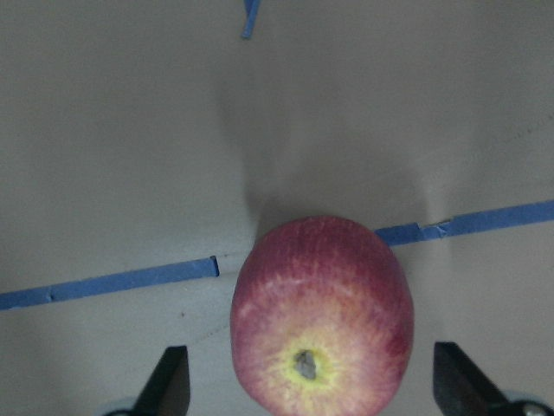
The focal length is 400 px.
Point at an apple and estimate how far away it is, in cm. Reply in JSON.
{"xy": [322, 308], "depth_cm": 13.4}
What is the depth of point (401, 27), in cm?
16.2
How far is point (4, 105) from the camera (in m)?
0.183
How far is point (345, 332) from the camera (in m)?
0.134
